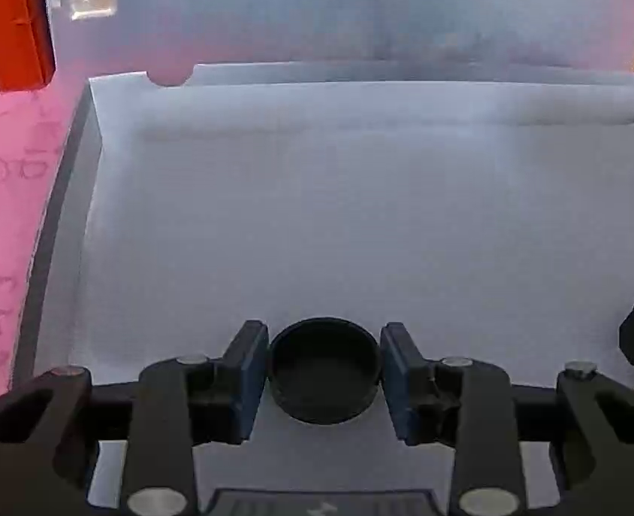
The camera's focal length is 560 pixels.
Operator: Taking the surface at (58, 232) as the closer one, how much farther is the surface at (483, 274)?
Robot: 31 mm.
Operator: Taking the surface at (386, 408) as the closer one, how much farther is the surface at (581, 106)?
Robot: 95 mm.
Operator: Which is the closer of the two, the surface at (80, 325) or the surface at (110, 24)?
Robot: The surface at (80, 325).
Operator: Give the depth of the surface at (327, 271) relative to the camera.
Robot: 198 mm.
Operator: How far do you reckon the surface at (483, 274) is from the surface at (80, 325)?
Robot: 143 mm.
